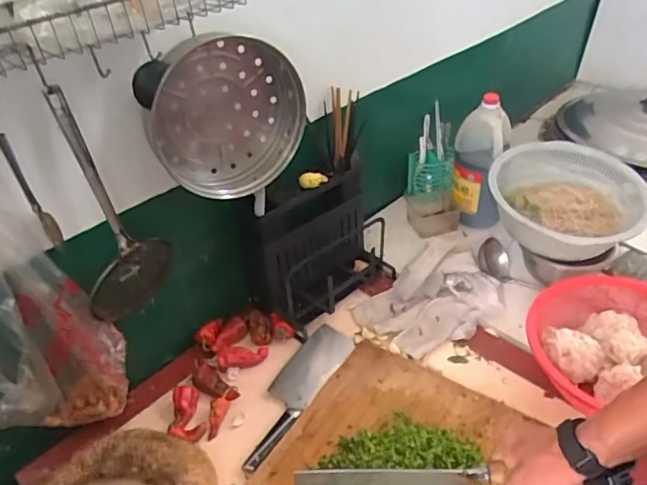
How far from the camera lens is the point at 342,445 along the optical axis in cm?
77.5

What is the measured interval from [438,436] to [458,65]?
970 mm

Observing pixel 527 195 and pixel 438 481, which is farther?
pixel 527 195

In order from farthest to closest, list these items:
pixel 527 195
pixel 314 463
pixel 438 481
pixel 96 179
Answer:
pixel 527 195
pixel 314 463
pixel 96 179
pixel 438 481

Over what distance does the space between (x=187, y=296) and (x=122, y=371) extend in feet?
0.64

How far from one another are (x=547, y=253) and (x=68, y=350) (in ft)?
2.74

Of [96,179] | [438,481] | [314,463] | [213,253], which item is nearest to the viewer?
[438,481]

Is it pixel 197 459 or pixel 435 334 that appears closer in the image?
pixel 197 459

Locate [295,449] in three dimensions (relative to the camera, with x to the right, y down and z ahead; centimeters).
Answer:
(-4.2, 31.4, 78.8)

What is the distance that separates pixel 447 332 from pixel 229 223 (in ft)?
1.44

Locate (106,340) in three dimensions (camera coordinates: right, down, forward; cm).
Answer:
(-33.9, 15.3, 81.4)

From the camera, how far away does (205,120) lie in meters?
0.80

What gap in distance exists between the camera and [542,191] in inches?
41.88

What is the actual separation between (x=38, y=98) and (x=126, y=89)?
112 mm

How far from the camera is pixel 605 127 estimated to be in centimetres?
150.0

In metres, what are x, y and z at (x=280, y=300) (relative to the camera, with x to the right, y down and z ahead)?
(-0.089, 0.119, 1.065)

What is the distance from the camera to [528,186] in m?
1.08

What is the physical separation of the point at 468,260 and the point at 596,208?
0.27 metres

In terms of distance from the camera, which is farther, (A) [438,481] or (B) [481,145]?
(B) [481,145]

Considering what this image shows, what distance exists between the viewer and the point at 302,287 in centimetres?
109.2

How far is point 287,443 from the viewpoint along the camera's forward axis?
0.80 m

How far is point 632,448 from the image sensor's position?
1.608ft

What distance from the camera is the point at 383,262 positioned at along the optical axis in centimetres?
109.9
